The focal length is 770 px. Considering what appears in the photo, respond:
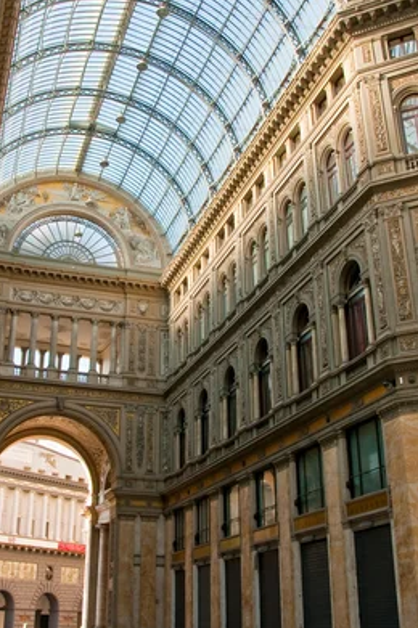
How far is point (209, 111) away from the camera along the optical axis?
132ft

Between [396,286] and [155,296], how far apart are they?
2430cm

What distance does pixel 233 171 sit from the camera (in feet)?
113

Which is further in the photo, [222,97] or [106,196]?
[106,196]

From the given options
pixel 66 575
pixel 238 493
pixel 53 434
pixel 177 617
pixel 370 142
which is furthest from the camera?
pixel 66 575

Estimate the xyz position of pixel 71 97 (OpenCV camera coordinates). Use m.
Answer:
(-7.93, -12.53, 44.19)

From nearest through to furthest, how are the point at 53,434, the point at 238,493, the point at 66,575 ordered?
1. the point at 238,493
2. the point at 53,434
3. the point at 66,575

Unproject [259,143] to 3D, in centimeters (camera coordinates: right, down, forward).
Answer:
(209, -705, 3204)

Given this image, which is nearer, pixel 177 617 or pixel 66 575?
pixel 177 617

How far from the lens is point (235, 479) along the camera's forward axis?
30.6 m

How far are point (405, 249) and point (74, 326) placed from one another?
24.1 meters

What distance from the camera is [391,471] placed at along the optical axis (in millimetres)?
19995

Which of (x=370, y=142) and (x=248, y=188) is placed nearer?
(x=370, y=142)

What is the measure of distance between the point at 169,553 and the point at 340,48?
24890 mm

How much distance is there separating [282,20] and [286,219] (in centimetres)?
929

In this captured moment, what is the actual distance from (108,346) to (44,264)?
615cm

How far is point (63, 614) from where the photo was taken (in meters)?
63.2

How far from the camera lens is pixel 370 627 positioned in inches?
816

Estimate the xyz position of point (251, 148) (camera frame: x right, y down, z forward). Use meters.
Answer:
(1.78, -6.97, 32.59)

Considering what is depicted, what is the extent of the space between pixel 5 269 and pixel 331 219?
22298 millimetres

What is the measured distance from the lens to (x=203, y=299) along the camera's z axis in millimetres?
38333

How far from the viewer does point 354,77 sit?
81.4 ft

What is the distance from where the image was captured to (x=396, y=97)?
23971 mm
